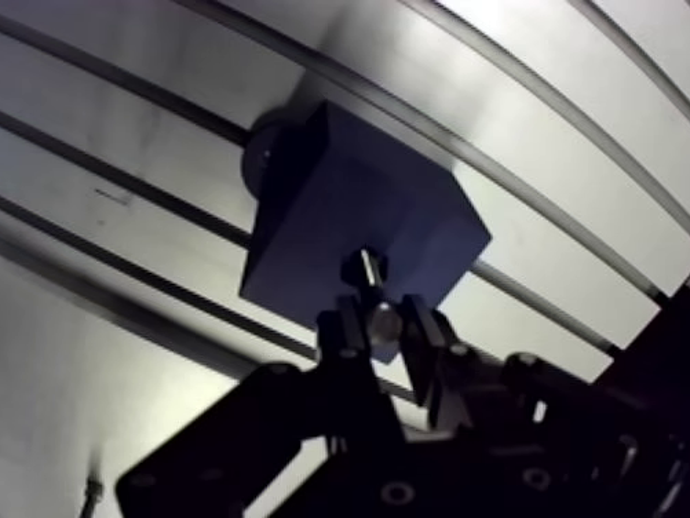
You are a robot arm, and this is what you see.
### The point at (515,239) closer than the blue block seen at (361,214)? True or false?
False

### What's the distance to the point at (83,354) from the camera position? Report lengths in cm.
About 29.8 centimeters

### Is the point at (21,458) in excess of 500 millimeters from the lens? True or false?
False

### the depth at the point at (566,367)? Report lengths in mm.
About 337 millimeters

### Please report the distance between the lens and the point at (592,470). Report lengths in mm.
About 106 millimeters

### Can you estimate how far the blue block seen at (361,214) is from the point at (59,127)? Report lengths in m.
About 0.165 meters

